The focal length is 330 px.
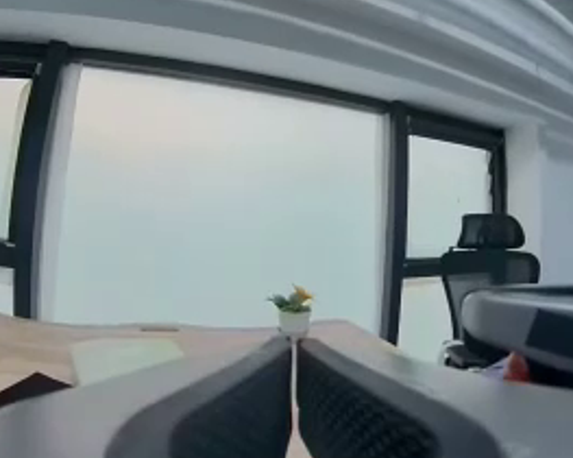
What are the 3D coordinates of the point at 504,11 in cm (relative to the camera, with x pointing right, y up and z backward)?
(98.0, 93.0, -110.1)

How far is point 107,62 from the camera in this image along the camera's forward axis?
3.997 ft

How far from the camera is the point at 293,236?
158.2 centimetres

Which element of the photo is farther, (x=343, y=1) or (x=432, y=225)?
(x=432, y=225)

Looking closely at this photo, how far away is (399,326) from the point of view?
1707 mm

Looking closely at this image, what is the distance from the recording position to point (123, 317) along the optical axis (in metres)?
1.358

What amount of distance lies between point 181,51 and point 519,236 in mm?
1797

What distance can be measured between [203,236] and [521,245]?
4.982 ft

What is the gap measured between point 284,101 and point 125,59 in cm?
77.2

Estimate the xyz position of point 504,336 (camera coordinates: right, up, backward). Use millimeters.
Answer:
(100, -53, -137)

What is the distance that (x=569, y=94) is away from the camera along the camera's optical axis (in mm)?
1733

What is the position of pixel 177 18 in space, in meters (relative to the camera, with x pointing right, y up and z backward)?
(-0.412, 0.767, -1.032)

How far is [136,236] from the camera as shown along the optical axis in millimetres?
1361

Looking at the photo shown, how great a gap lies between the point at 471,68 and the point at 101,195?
1.967 meters

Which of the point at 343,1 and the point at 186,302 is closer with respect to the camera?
the point at 343,1

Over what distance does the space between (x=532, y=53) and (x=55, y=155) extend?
2350mm

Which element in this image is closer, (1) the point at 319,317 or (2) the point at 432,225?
(1) the point at 319,317

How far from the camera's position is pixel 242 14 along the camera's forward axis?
1112 mm

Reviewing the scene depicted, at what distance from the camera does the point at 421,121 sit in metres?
1.720

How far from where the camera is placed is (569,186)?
1902mm

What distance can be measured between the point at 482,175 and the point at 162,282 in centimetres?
199.8
